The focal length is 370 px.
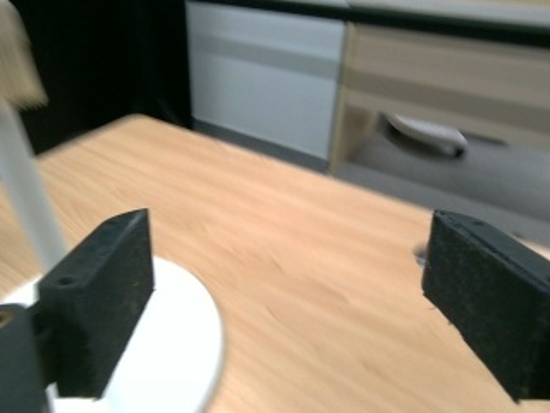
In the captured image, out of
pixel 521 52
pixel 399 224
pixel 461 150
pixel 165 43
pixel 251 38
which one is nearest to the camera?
pixel 399 224

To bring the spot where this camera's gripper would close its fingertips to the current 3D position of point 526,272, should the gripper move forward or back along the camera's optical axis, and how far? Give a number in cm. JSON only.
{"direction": "back", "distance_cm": 4.2}

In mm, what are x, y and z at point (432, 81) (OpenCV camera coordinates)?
(549, -437, 1331)

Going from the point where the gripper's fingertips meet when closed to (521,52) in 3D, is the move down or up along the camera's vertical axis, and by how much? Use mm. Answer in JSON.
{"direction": "up", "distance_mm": 473}

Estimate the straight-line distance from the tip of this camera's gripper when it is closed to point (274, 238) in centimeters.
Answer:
31.1

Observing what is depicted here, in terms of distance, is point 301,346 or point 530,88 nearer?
point 301,346

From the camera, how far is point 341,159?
5.812ft

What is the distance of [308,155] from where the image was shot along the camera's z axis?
1702 millimetres

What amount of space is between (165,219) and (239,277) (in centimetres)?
12.8

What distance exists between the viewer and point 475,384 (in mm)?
297

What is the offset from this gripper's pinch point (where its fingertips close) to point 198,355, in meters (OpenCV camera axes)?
(-0.064, 0.111, 0.179)

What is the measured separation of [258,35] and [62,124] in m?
0.894

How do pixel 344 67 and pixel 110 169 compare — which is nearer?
pixel 110 169

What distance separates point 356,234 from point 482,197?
4.761 ft

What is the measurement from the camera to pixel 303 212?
46.4 centimetres

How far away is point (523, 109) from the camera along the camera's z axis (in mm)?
1238

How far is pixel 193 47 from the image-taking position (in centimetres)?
166.3

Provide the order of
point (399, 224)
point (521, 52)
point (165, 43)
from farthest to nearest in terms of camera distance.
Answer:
point (165, 43) > point (521, 52) > point (399, 224)

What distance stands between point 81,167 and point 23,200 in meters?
0.358

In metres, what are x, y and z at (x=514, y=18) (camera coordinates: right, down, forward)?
(0.581, -0.458, 0.930)

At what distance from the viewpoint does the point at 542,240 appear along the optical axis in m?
1.434

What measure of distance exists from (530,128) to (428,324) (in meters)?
1.211

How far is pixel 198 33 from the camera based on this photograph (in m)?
1.611

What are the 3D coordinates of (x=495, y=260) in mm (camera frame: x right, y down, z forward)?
(44, 11, 76)

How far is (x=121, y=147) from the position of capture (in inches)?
22.64

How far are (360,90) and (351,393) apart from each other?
1.351 m
